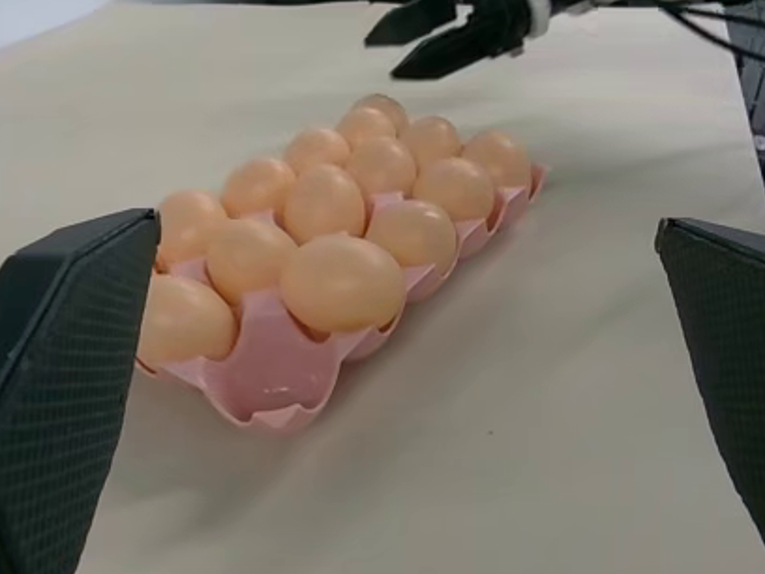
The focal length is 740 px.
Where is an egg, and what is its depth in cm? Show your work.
Pixel: (344, 282)
Opposite edges: (282, 291), (401, 274)
Apparent size = √((401 − 282)² + (291 − 274)²) = 120 px
Real size ≈ 4.4 cm
Depth = focal length × real size ÷ apparent size = 740 × 4.4 ÷ 120 = 27.1 cm
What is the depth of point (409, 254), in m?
0.289
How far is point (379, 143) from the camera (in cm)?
36.6
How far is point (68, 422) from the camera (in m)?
0.071
